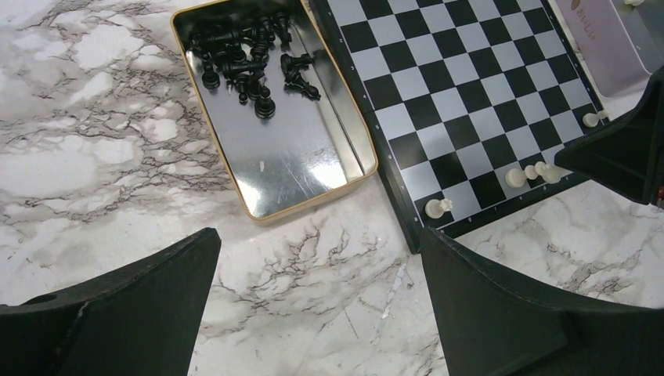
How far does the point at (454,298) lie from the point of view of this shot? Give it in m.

~0.109 m

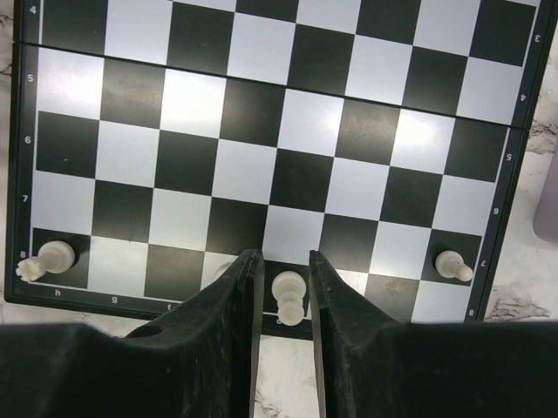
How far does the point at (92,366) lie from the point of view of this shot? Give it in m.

~0.036 m

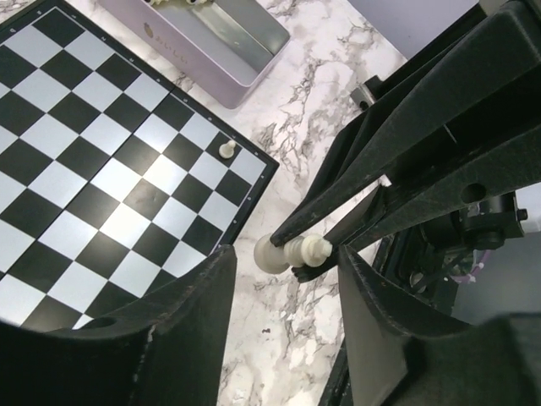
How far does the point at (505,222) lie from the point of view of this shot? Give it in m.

~0.387 m

